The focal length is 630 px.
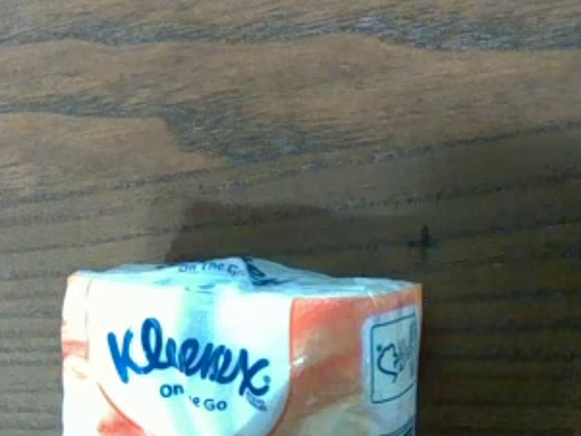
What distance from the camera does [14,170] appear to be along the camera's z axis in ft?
0.458

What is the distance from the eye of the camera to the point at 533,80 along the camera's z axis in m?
0.096

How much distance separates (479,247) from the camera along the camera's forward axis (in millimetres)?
98

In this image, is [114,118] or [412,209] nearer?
[412,209]

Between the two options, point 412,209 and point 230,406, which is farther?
point 412,209

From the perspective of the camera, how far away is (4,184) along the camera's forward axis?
14.1 centimetres

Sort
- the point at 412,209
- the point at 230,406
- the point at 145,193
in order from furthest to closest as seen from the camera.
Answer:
the point at 145,193 → the point at 412,209 → the point at 230,406

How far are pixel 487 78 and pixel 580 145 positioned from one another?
0.058 ft

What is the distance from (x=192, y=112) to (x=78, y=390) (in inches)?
2.16

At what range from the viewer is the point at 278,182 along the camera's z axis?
0.113 meters

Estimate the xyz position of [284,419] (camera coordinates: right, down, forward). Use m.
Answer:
(-0.001, 0.026, 0.081)

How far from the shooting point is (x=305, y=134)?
111mm

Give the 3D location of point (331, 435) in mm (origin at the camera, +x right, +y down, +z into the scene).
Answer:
(5, 29, 80)

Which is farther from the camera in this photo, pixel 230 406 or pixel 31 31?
pixel 31 31

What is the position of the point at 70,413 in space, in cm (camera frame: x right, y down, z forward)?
(-3.3, 3.0, 9.5)

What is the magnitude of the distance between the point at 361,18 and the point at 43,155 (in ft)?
0.239

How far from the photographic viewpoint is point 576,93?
0.307 feet

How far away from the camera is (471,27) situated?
101 millimetres

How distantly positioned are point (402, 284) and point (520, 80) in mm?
37

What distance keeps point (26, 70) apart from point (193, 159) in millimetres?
47

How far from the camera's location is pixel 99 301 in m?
0.092

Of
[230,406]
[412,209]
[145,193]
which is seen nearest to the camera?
[230,406]
